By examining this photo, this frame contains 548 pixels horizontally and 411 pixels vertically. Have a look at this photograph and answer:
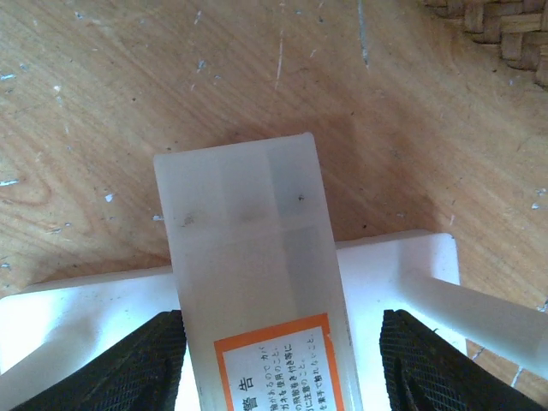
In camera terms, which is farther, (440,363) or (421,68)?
(421,68)

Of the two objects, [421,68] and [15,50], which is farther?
[421,68]

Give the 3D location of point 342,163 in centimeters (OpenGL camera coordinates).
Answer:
(2.6, 1.9, -13.7)

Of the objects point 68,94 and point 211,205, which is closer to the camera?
point 211,205

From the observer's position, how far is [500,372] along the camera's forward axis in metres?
0.149

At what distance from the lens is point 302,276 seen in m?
0.099

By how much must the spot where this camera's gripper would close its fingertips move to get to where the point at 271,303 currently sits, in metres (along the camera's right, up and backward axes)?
(-0.003, 0.006, -0.001)

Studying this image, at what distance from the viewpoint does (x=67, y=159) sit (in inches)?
4.67

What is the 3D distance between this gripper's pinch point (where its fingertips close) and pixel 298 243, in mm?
24

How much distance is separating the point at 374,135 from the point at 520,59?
0.066m

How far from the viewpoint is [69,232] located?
0.119 m

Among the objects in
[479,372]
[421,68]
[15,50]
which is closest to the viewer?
[479,372]

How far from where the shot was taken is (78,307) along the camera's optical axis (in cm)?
10.5

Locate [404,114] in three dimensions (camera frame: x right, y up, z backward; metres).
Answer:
(0.053, 0.041, -0.141)

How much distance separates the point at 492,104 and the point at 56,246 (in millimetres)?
188

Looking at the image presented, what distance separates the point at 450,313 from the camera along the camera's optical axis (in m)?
0.096

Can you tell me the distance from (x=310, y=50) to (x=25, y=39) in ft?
0.340

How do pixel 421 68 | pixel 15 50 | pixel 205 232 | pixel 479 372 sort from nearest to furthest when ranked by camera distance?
pixel 479 372 < pixel 205 232 < pixel 15 50 < pixel 421 68

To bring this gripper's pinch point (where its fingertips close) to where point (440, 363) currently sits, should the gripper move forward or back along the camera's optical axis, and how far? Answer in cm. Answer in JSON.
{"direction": "back", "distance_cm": 3.4}

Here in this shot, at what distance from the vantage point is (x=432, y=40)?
0.144 m

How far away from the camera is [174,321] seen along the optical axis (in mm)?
88

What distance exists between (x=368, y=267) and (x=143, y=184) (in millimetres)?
88

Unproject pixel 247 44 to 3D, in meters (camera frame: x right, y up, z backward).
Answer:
(-0.013, 0.064, -0.130)

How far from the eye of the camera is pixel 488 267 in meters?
0.149

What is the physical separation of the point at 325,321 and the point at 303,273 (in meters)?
0.016

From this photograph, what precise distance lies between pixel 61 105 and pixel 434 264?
0.490 feet

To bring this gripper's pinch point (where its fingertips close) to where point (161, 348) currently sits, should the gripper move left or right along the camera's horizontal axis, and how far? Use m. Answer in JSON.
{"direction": "left", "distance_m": 0.029}
